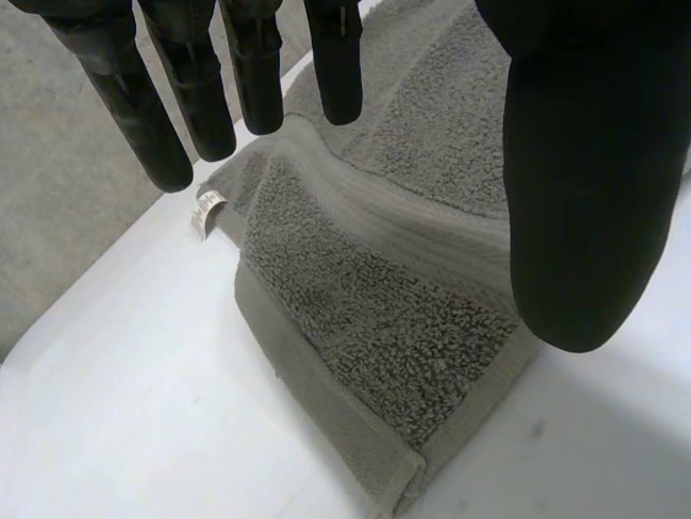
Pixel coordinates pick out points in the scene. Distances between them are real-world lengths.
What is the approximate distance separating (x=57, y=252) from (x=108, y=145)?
0.148 m

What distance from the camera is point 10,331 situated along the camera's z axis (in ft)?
1.947

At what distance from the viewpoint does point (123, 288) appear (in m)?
0.486

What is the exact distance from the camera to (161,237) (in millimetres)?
527

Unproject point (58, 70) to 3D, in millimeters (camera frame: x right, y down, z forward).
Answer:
(-328, -216, 545)

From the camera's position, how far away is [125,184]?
0.611 m

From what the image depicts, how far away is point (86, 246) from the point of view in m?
0.608

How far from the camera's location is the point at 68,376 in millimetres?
420

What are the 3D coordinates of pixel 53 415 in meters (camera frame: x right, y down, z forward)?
(-0.237, 0.127, 0.385)

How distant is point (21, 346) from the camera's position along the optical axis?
561mm

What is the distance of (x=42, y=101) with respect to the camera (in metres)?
0.546

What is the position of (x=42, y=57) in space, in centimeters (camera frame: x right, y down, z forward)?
(-34.1, -22.8, 53.6)

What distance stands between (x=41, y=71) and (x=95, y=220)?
178 millimetres

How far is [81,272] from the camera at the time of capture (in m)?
0.610

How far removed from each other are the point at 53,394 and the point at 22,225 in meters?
0.260

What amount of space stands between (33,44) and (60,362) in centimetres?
35.3

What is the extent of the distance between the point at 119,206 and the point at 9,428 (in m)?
0.294

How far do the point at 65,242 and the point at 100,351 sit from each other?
0.246 m
